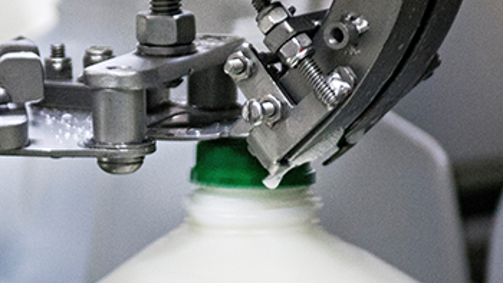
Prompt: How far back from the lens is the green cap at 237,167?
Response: Depth: 67.8cm.

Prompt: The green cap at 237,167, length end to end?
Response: close to 3.7cm

